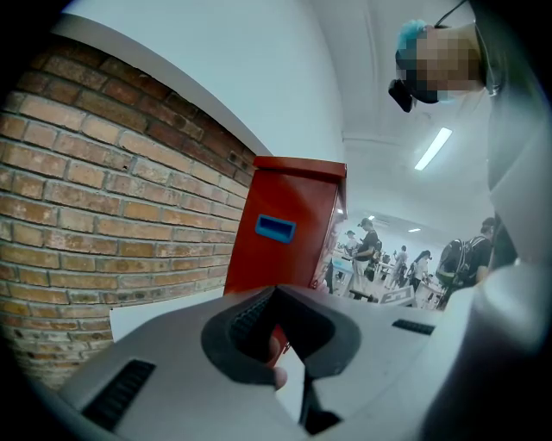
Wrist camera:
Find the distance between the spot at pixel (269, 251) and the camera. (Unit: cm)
approximately 23.0 centimetres
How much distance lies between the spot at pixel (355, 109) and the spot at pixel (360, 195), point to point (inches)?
approximately 96.0 inches
